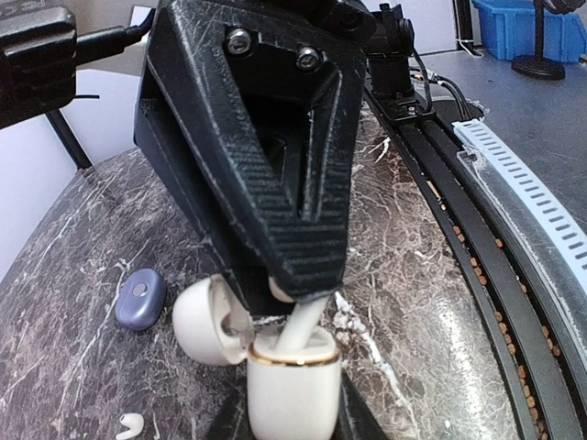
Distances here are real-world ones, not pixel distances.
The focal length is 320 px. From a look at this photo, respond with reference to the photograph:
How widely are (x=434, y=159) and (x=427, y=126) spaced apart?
81 millimetres

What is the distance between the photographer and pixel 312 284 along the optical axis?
0.213 ft

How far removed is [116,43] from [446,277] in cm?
24.0

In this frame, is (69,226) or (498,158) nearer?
(498,158)

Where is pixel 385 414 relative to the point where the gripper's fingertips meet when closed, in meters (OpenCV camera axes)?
(0.057, 0.061, 0.064)

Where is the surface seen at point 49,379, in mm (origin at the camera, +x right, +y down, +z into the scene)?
(-248, 166, 235)

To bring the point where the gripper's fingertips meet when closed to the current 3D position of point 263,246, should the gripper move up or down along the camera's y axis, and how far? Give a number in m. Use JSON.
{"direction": "up", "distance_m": 0.049}

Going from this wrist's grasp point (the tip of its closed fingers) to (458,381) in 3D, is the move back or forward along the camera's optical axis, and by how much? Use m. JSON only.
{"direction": "forward", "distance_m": 0.063}

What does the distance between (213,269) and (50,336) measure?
0.23m

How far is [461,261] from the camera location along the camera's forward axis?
217 mm

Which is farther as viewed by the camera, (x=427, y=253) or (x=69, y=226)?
(x=69, y=226)

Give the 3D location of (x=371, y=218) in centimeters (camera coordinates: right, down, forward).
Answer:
(7.8, -0.3, 28.1)

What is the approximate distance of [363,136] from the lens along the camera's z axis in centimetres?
39.1

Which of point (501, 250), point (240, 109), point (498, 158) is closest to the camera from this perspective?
point (240, 109)

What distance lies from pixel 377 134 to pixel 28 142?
0.77m

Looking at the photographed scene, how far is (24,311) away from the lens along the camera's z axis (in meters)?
0.33

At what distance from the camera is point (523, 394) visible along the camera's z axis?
132 mm

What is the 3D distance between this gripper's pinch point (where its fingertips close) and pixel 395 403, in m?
0.11

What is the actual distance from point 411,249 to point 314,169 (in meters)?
0.19

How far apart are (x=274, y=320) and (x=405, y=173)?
20.1 cm

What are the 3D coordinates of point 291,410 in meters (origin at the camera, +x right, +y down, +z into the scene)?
(0.001, 0.039, 0.058)

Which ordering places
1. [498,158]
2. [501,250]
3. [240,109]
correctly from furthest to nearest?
1. [498,158]
2. [501,250]
3. [240,109]

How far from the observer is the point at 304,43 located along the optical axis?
0.266ft

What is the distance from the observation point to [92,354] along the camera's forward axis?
249 millimetres

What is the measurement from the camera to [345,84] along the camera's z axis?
0.284ft

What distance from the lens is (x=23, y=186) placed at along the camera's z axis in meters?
0.55

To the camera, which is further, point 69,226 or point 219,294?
point 69,226
